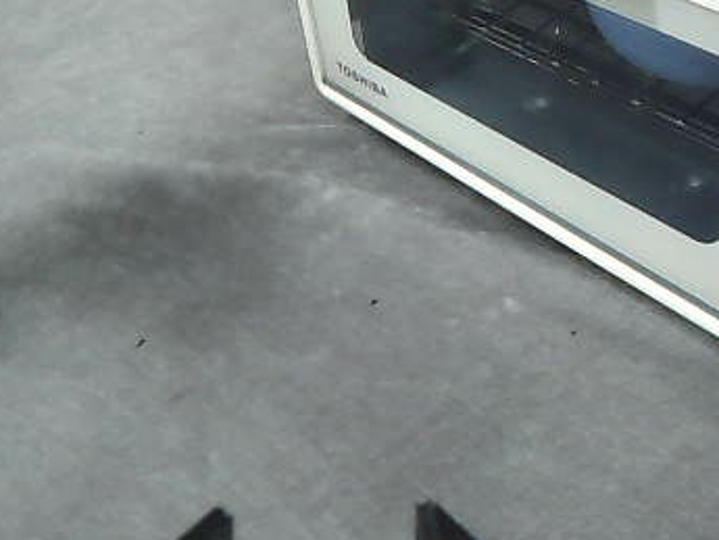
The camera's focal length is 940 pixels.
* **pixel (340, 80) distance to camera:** 53.0 cm
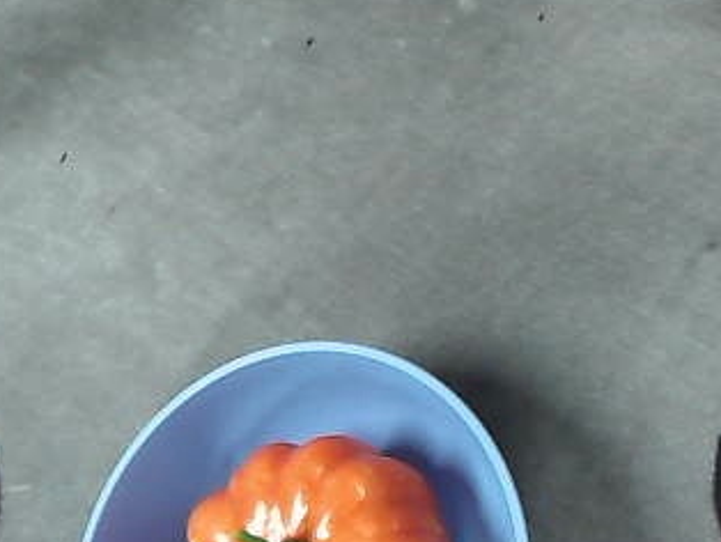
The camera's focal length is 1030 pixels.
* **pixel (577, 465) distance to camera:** 32.3 cm
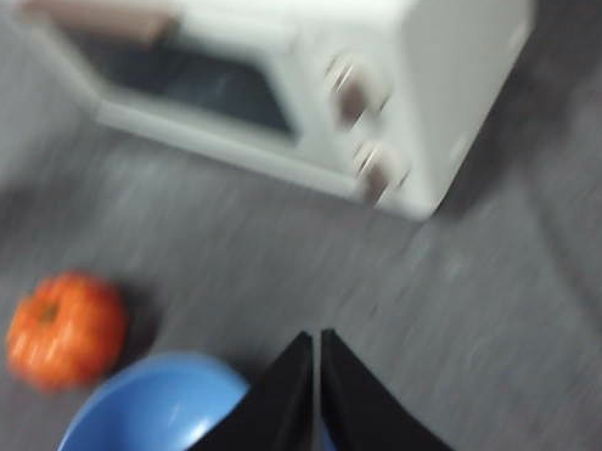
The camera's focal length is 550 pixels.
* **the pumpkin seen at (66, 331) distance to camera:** 39.1 cm
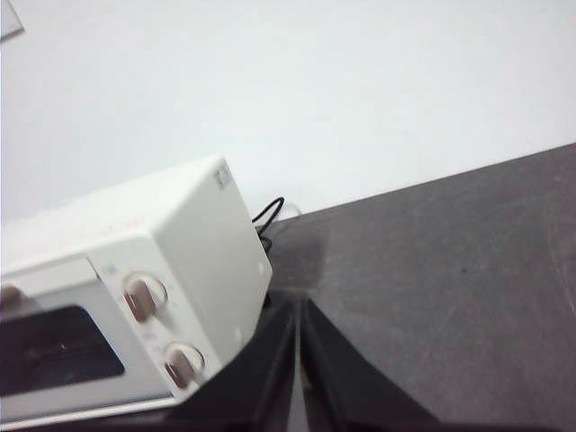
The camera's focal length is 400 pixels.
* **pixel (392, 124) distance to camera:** 68.5 cm
